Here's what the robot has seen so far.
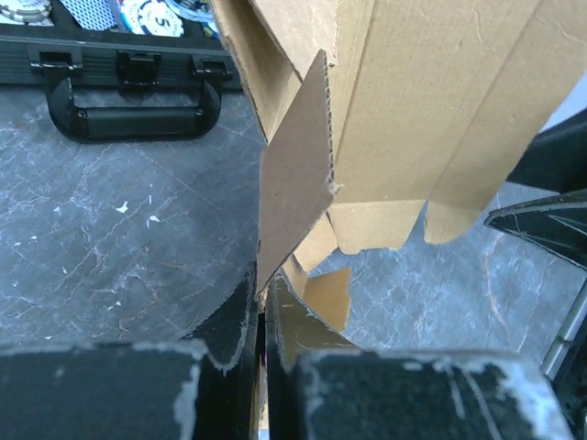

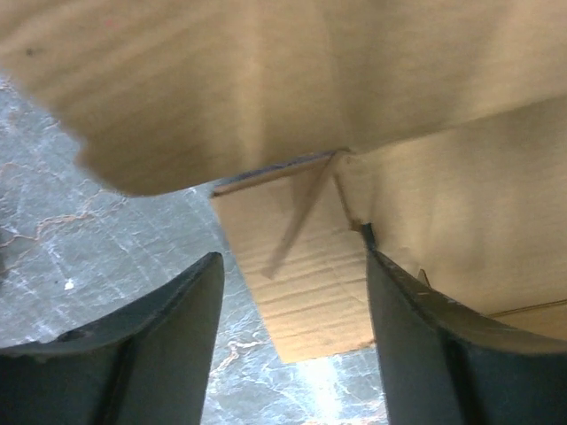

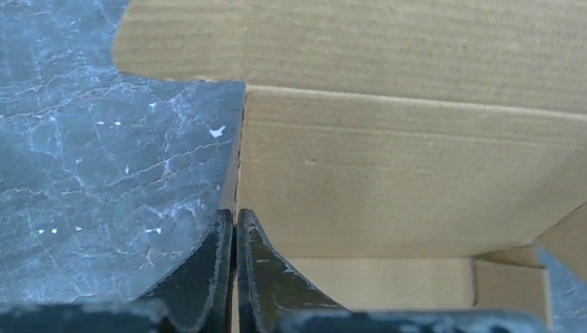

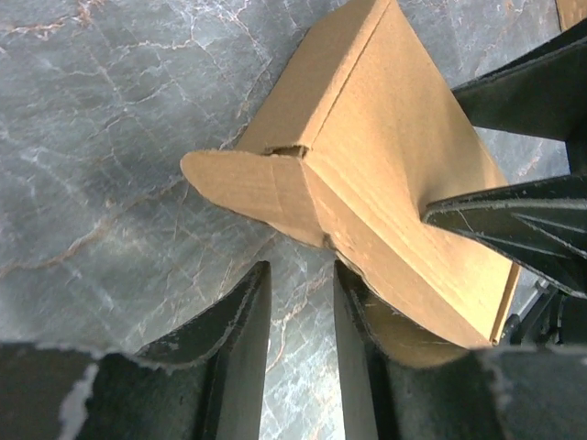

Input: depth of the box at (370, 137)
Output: Roughly 155 mm.
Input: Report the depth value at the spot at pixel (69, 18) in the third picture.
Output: Roughly 296 mm.
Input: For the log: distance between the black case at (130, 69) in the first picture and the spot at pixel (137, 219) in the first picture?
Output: Roughly 119 mm.
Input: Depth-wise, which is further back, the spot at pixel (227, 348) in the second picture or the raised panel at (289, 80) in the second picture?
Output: The spot at pixel (227, 348) in the second picture.
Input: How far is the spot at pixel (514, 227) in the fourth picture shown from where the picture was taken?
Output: Roughly 169 mm.
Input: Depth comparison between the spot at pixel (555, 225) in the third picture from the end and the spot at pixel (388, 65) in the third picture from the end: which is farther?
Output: The spot at pixel (555, 225) in the third picture from the end.
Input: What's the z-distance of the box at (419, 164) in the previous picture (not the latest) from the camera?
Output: Roughly 187 mm.
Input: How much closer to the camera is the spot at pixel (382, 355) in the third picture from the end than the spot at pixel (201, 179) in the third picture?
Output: 170 mm.
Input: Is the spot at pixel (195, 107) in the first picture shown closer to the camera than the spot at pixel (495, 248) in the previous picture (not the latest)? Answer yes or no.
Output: No.
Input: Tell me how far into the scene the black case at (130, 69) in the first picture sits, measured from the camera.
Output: Roughly 304 mm.
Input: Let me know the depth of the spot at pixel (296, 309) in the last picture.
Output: Roughly 199 mm.
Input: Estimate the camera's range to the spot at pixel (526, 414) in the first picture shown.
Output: Roughly 31 mm.
